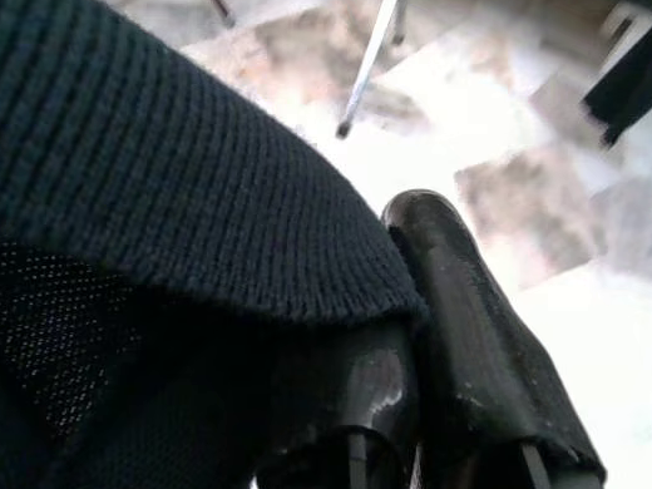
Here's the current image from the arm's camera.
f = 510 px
The point at x=643, y=60 is at a depth of 89.5 cm.
The distance separating the point at x=315, y=336 and the point at x=643, y=60 is roughly 105.1 cm.
Comparing the point at x=327, y=60 and the point at x=393, y=351, the smaller distance from the camera belongs to the point at x=393, y=351.
Along the camera's viewing axis, the point at x=222, y=47 is 111.4 cm out.
